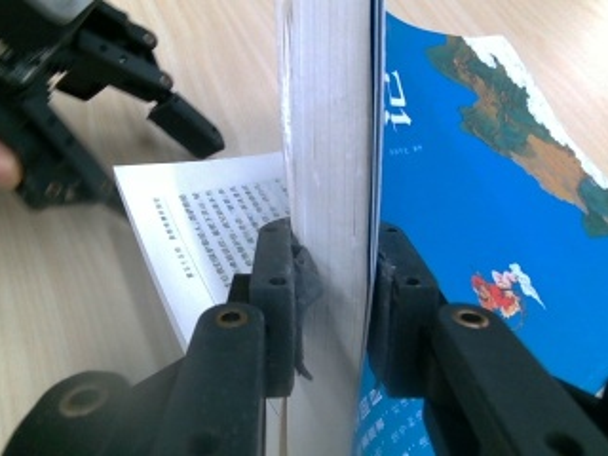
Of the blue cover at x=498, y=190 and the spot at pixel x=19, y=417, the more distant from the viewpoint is the blue cover at x=498, y=190.
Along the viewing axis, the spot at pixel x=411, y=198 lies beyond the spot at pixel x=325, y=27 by 17 cm.
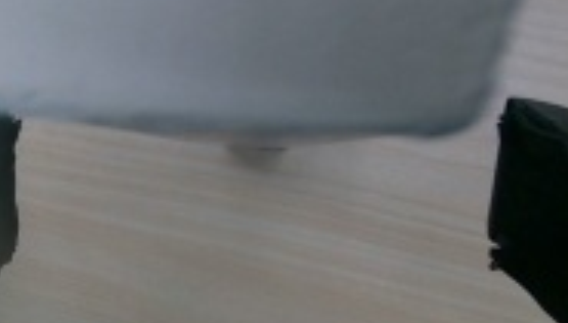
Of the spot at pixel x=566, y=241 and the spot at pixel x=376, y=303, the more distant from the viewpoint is the spot at pixel x=376, y=303.
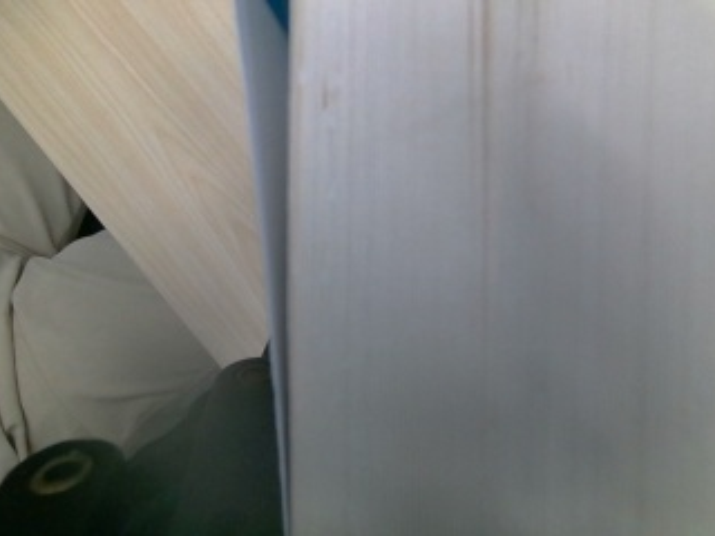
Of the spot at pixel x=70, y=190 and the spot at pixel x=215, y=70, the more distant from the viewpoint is the spot at pixel x=70, y=190.
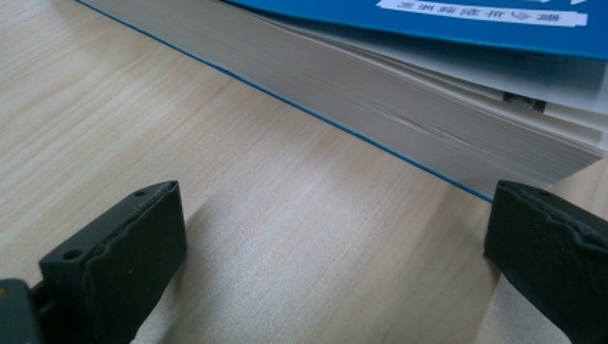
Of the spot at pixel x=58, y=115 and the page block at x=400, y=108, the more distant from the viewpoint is the spot at pixel x=58, y=115.
